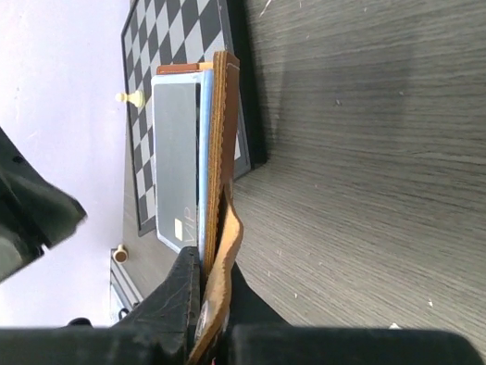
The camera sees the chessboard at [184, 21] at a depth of 38.6 cm.
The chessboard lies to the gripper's left.
